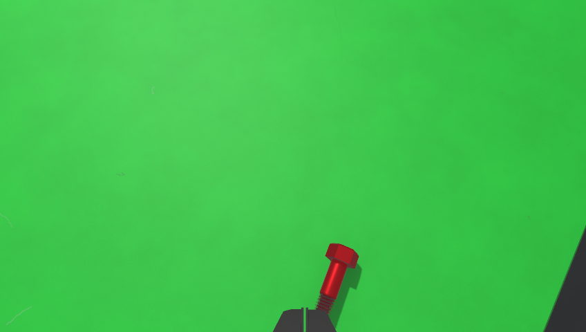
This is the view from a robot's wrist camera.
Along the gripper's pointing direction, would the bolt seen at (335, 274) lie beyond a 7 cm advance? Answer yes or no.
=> yes
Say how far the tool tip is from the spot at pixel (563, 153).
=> roughly 28.5 cm
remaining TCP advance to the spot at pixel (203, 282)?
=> roughly 11.2 cm
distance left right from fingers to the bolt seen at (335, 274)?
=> right: 2.1 cm
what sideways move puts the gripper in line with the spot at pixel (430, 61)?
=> right: 11.3 cm
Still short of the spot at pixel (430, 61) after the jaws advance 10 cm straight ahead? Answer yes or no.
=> yes
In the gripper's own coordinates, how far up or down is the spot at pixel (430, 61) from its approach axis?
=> up: 7.0 cm
